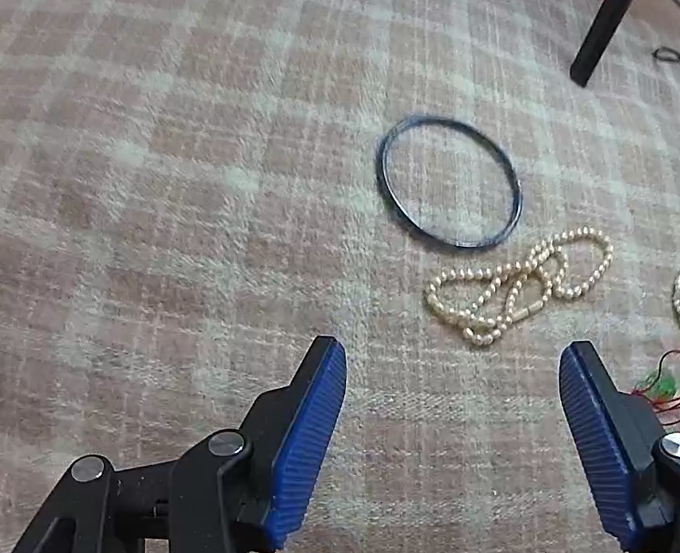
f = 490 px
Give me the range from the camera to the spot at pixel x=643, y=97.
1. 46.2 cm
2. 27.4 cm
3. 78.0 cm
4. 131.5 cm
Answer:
2
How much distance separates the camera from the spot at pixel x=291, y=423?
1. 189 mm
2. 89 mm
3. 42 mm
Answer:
2
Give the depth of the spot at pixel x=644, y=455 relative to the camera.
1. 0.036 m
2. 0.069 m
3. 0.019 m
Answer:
2
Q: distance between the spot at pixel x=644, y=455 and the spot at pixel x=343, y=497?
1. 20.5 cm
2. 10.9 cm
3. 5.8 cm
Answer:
2
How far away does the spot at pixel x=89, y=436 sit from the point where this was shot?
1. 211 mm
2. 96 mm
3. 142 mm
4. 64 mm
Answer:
3
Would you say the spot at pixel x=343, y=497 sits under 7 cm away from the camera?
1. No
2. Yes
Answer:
1
